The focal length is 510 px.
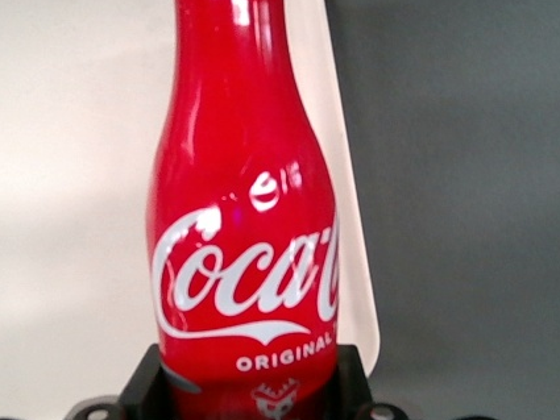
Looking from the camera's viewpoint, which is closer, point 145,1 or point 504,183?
point 145,1

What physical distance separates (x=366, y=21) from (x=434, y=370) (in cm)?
18.4

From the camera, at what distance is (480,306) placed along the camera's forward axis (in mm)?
267

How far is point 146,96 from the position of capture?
0.796ft

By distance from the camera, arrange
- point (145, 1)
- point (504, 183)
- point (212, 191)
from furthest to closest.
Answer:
1. point (504, 183)
2. point (145, 1)
3. point (212, 191)

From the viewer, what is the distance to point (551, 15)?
9.33 inches

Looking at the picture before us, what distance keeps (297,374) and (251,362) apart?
12 mm

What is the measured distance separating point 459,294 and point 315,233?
17.8 centimetres

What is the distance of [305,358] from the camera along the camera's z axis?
120mm

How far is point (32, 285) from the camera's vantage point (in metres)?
0.262

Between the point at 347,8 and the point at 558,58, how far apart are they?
0.344ft

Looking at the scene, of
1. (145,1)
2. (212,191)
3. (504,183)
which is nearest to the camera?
(212,191)

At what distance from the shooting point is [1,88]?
9.50 inches

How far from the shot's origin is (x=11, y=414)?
10.93 inches

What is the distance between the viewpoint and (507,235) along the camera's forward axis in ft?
0.851

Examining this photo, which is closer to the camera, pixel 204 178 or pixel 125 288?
pixel 204 178

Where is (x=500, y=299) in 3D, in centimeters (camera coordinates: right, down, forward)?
(11.5, 4.7, 26.7)

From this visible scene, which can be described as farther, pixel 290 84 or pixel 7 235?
pixel 7 235

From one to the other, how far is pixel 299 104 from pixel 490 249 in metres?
0.182

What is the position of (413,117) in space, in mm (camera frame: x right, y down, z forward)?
(65, -45, 247)

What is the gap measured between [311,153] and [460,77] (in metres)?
0.157

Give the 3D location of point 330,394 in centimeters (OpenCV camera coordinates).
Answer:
(1.3, 4.8, 13.2)

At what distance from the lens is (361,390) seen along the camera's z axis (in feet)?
0.400
